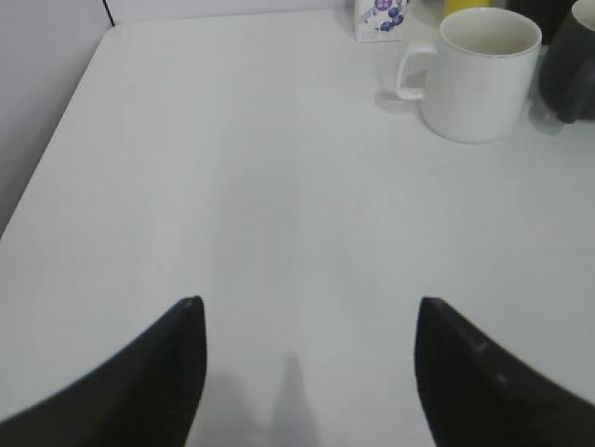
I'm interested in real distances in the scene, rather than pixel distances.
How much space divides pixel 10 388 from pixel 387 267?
25.7 centimetres

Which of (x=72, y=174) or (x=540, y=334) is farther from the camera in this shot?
(x=72, y=174)

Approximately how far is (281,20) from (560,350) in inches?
19.06

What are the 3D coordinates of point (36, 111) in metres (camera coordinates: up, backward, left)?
(0.099, -0.473, 0.267)

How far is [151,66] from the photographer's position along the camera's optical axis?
1.747 ft

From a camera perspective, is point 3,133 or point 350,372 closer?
point 350,372

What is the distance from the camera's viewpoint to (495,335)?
0.959 feet

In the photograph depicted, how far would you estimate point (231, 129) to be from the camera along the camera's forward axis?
44.7cm

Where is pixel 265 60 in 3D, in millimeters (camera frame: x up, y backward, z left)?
(169, -529, 37)

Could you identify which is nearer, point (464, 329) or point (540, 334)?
point (464, 329)

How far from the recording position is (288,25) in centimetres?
58.2

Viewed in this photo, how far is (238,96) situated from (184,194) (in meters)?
0.145

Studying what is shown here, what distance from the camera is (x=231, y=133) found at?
0.443 metres

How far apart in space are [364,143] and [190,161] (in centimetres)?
16.2

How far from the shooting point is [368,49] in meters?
0.532

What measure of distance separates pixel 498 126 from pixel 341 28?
0.252 metres

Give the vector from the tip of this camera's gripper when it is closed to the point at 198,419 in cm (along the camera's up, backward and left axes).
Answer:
(-8.8, -14.9, 6.0)

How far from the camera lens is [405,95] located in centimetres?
43.5

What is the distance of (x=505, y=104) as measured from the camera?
39.1 centimetres

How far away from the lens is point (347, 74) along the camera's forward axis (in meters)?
0.502

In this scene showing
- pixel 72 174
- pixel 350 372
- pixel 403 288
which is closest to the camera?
pixel 350 372

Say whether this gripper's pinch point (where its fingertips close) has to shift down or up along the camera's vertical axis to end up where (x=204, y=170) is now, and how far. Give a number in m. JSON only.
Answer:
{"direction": "up", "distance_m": 0.069}

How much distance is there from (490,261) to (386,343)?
3.99 inches

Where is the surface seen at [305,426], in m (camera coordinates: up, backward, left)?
(-0.125, -0.263, -0.004)

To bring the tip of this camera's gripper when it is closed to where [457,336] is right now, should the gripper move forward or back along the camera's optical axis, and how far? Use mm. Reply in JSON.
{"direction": "back", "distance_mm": 26}

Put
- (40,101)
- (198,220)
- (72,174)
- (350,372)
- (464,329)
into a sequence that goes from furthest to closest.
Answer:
(40,101), (72,174), (198,220), (350,372), (464,329)

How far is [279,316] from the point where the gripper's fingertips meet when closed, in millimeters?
195
